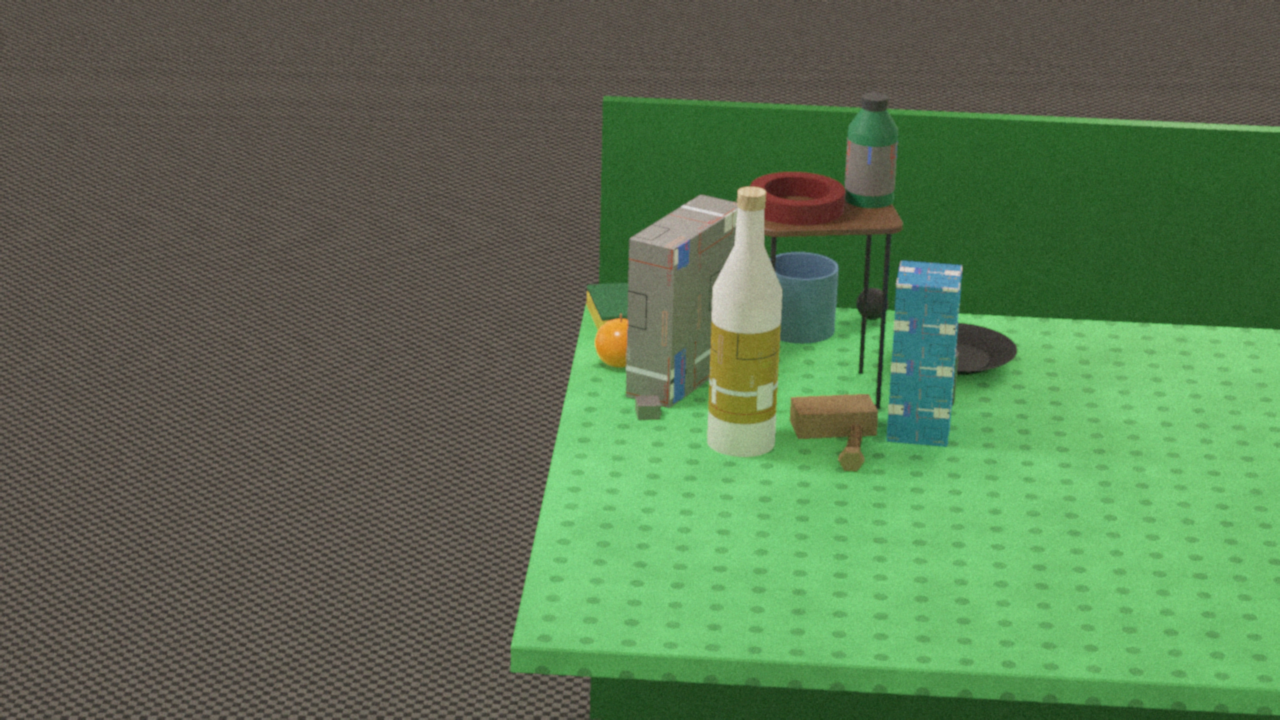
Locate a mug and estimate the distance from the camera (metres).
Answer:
[807,297], 3.576 metres

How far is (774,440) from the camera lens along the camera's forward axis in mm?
3334

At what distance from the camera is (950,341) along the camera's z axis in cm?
329.2

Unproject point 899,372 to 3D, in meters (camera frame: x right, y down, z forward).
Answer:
(0.290, 0.014, 3.316)

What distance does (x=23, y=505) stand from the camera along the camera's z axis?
492.6cm

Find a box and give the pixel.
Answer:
(923,353)

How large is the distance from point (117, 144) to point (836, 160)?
2924 mm

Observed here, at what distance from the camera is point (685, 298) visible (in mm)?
3390

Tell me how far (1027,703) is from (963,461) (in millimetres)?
1065

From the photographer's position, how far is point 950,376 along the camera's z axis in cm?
330.9

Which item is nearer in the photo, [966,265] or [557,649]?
[557,649]

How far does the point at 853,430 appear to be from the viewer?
10.932 feet

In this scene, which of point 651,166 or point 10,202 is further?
point 10,202

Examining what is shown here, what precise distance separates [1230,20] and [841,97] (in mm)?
1237

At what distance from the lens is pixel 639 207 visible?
4017 millimetres

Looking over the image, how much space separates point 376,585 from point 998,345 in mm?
1457

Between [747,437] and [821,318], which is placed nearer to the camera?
[747,437]

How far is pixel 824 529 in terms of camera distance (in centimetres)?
315.2

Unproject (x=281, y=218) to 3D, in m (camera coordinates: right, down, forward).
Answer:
(-0.742, -0.293, 6.143)
